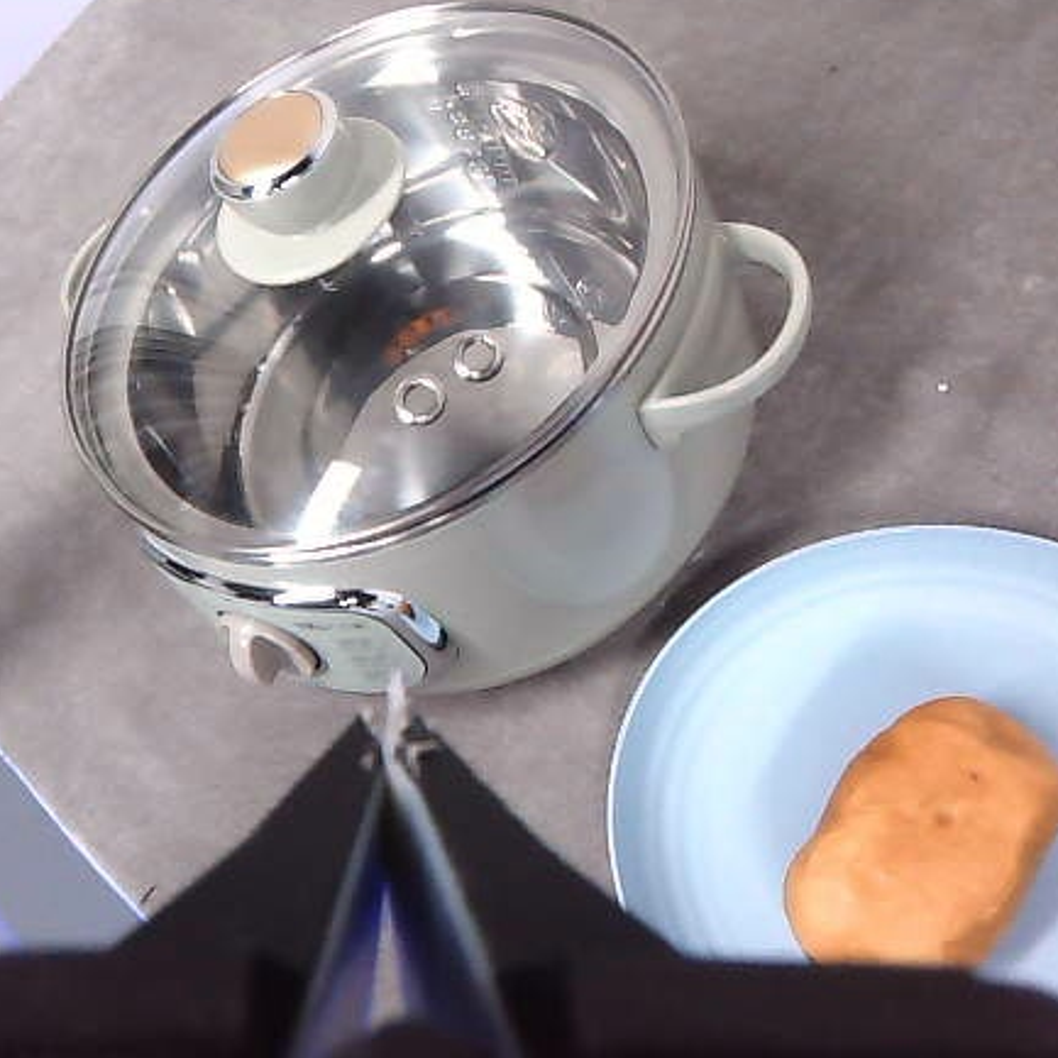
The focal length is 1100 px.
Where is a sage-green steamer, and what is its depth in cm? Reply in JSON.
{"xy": [616, 533], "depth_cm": 36.4}
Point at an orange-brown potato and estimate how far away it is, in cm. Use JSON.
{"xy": [932, 831], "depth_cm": 30.6}
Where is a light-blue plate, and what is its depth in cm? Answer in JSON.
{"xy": [763, 680], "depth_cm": 38.9}
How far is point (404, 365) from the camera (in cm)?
50.1
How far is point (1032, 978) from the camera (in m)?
0.324
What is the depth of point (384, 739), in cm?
12.1
